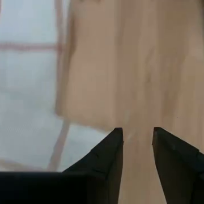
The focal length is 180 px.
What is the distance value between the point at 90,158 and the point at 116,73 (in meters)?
0.12

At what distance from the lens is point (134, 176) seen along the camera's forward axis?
15.8 cm

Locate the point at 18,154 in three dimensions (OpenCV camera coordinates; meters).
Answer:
(-0.063, 0.040, 0.143)

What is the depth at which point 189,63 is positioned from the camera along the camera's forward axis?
180 mm

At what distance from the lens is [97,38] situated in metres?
0.18

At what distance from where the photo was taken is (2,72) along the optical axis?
0.517ft

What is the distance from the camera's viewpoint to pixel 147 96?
17.1 centimetres

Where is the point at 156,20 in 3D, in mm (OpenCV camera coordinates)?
(56, -85, 187)

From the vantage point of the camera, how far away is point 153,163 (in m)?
0.16

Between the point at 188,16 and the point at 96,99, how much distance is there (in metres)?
0.14

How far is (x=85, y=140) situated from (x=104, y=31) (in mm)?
106

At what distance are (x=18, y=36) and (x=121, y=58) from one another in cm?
9.3

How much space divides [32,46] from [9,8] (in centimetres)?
4.2

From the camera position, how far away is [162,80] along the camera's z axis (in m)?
0.17

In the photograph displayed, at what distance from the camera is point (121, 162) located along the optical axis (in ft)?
0.29

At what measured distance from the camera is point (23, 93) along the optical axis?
15.7 cm

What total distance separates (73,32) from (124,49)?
2.02 inches

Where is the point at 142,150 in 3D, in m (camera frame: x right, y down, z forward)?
(0.036, 0.043, 0.162)
